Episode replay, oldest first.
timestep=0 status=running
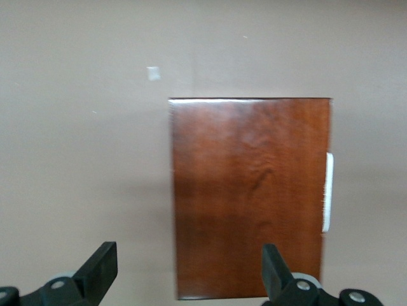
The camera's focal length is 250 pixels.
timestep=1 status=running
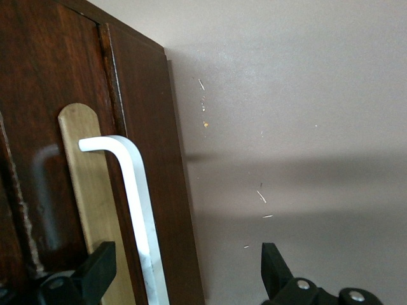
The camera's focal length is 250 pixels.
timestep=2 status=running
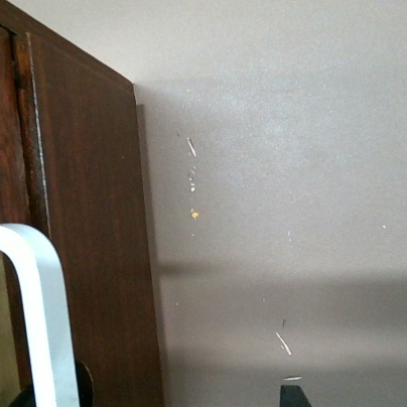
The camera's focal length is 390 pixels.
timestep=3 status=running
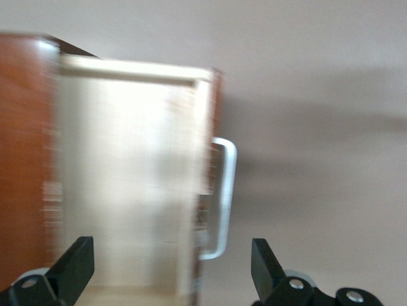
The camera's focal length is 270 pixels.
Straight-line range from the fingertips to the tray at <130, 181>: 212 millimetres.
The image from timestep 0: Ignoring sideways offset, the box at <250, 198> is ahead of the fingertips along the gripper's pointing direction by 238 millimetres.
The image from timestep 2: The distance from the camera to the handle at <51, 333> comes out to 120 millimetres.
